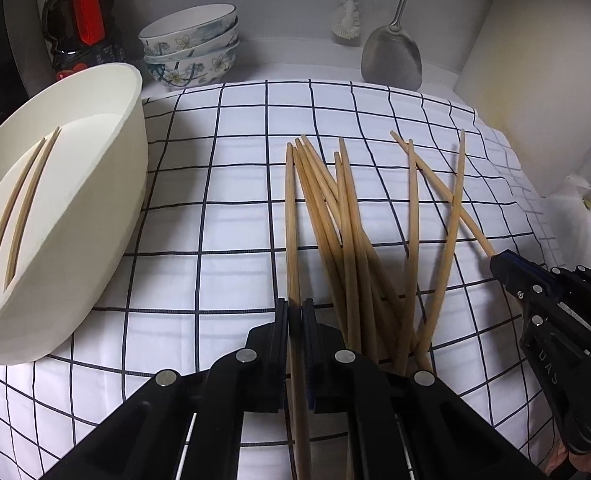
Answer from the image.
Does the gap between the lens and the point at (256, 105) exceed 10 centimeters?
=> Yes.
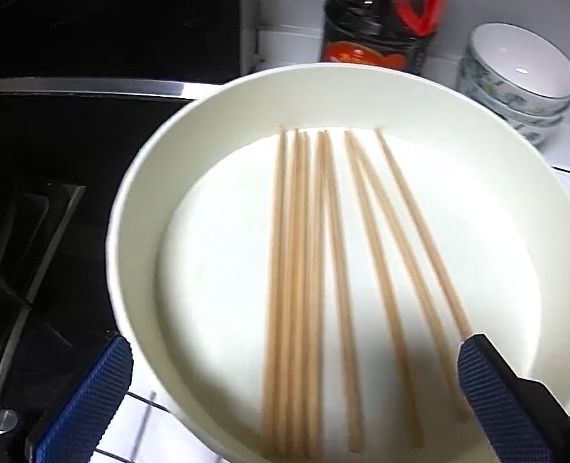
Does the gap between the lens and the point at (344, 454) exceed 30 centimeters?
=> No.
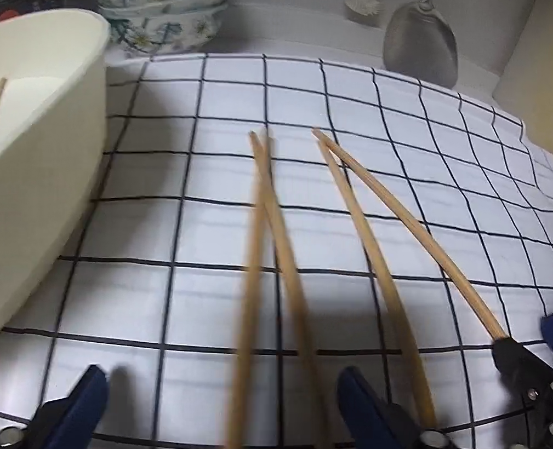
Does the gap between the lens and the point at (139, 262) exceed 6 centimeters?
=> Yes.
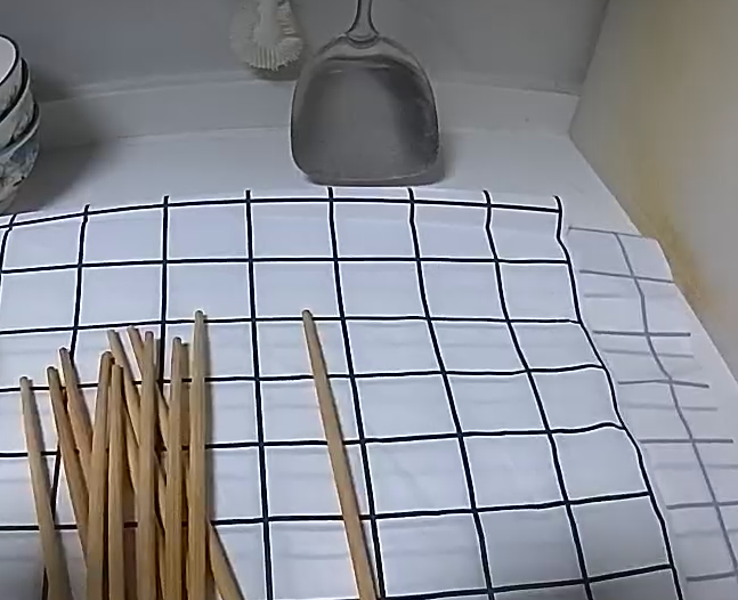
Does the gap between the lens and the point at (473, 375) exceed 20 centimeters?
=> Yes.
